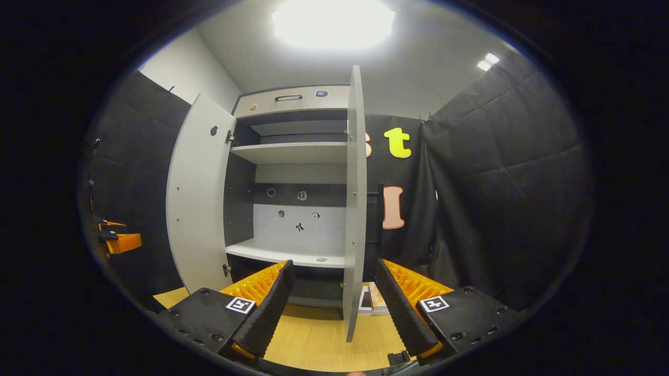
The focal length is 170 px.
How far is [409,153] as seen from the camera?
113.1cm

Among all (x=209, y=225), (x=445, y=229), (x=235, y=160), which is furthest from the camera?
(x=445, y=229)

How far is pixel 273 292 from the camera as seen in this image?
0.09 metres

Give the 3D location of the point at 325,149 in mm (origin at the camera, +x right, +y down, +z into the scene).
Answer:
(-37, -175, 589)

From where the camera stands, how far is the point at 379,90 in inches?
48.37

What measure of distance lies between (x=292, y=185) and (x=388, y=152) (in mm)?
741

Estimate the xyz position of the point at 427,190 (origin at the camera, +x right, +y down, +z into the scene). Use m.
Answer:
(0.631, -0.013, 1.034)

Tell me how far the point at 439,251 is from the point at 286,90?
130.5cm

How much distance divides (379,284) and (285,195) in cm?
73.8

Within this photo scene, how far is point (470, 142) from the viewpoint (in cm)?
63.3

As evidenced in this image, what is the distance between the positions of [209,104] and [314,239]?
79.1 cm

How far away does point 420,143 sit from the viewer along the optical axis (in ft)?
3.72

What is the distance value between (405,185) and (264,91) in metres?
1.05

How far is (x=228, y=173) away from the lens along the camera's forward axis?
562 millimetres

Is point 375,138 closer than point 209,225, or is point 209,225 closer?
point 209,225

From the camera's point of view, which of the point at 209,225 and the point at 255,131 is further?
the point at 255,131

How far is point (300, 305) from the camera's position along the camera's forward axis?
1.503 ft

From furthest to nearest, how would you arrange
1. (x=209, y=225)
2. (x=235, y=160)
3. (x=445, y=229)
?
(x=445, y=229), (x=235, y=160), (x=209, y=225)

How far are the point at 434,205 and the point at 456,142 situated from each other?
0.50 metres

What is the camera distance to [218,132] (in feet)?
1.52

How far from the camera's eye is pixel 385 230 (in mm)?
1040

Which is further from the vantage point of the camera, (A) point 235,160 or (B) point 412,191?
(B) point 412,191

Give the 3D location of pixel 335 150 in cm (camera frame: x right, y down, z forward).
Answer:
(-0.1, -17.3, 60.0)
